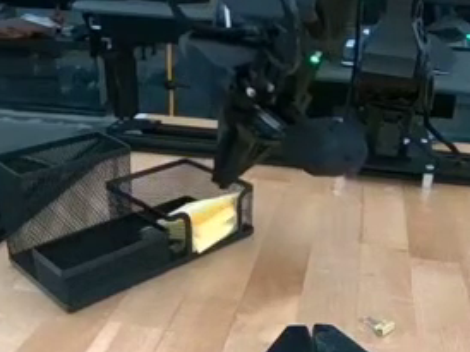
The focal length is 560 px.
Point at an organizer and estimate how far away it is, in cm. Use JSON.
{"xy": [84, 210], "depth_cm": 49.2}
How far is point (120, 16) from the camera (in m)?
1.05
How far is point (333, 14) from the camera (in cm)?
38.5
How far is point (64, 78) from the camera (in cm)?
342.2
